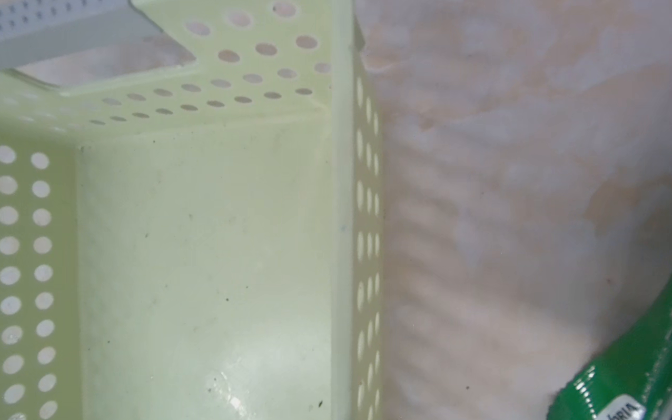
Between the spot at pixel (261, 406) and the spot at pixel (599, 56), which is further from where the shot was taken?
the spot at pixel (261, 406)
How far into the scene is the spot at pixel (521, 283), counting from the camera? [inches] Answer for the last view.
5.7 in
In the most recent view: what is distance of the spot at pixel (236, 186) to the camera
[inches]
7.2 in
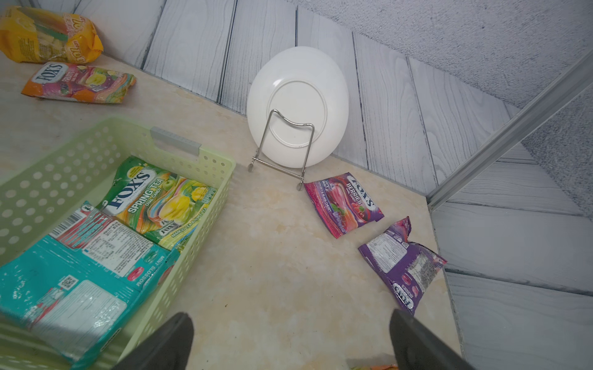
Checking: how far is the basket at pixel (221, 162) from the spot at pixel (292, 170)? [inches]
7.1 in
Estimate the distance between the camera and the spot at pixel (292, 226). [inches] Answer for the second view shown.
15.7 in
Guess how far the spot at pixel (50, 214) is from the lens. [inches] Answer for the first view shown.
8.2 in
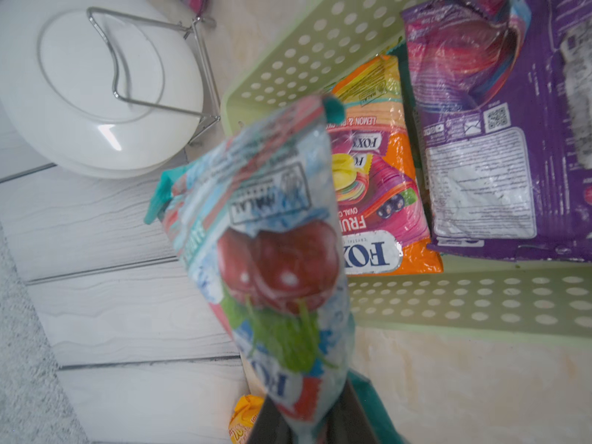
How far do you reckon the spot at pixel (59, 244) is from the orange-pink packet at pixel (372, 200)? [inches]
17.0 in
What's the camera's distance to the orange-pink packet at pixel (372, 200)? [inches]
7.7 in
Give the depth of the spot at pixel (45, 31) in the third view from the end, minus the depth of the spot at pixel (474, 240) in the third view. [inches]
-2.0 in
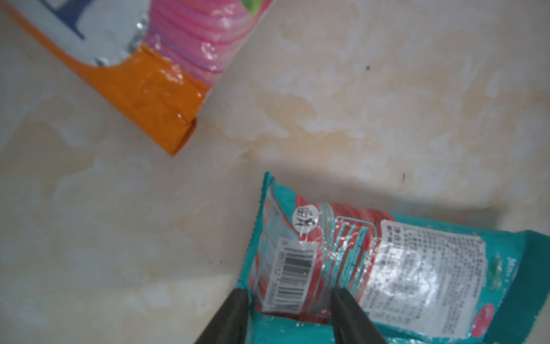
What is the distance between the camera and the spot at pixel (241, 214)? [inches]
4.0 in
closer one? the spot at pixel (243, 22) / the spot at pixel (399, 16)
the spot at pixel (243, 22)
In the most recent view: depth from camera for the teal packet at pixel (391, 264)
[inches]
3.3 in
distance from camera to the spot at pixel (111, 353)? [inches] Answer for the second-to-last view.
15.4 in
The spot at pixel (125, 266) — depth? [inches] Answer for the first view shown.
8.2 in
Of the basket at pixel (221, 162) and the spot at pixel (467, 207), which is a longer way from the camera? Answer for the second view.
the spot at pixel (467, 207)
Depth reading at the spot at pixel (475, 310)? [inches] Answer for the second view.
15.6 in
